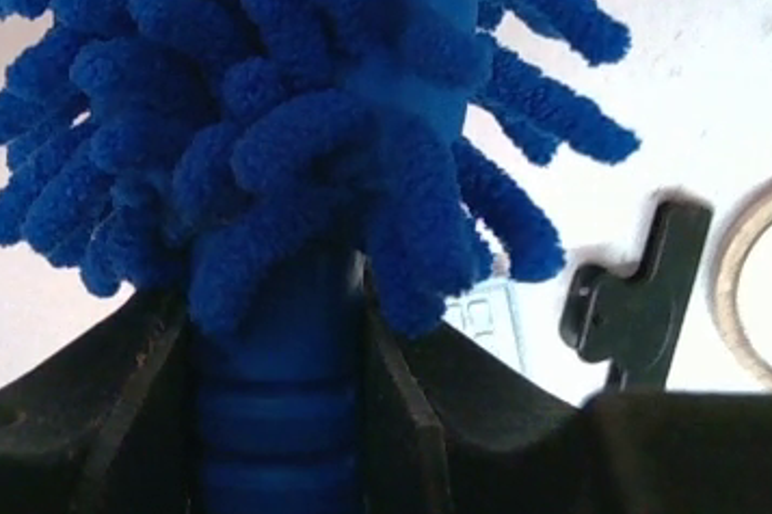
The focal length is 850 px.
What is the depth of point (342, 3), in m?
0.100
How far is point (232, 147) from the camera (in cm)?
10.4
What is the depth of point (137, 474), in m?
0.076
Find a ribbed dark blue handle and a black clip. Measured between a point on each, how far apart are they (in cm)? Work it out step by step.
Ribbed dark blue handle: at (277, 487), depth ~ 10.6 cm
Black clip: at (623, 320), depth ~ 32.7 cm
Gap in the image plane ~ 13.3 cm
Depth gap = 32.7 - 10.6 = 22.1 cm
Straight-line distance = sqrt(gap in the image plane**2 + depth gap**2) = sqrt(13.3**2 + 22.1**2) = 25.8 cm
